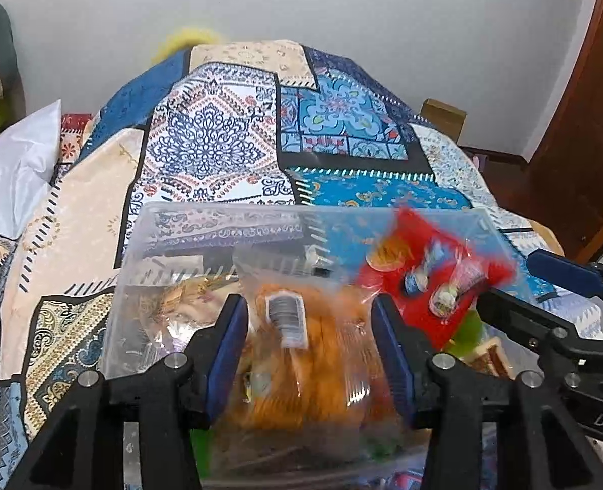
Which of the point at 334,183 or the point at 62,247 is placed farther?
the point at 334,183

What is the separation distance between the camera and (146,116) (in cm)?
32.3

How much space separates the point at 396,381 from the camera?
0.257 ft

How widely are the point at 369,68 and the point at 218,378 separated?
4.655 feet

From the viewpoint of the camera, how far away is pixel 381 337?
9.7cm

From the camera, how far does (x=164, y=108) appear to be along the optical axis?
13.08 inches

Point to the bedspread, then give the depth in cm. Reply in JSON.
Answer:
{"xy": [260, 138], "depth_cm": 37.8}

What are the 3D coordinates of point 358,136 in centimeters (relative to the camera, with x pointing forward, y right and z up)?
(41.5, 8.1, 15.4)

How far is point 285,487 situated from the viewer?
0.096 metres

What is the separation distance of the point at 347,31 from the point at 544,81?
1.341 meters

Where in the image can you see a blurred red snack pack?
[431, 280]

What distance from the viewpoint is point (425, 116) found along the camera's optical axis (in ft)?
3.753

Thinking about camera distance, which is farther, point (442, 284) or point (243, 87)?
point (243, 87)

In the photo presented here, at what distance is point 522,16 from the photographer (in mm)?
949

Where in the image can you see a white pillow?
(9, 178)

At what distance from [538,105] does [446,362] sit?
7.191 ft

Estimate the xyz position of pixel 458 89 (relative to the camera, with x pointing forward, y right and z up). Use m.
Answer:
(1.313, 0.818, 0.796)

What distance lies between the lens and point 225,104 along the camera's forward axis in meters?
0.368

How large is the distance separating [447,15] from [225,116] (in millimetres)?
1297

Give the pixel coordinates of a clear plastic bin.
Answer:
[145,251]

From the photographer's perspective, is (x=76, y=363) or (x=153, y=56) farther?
(x=153, y=56)
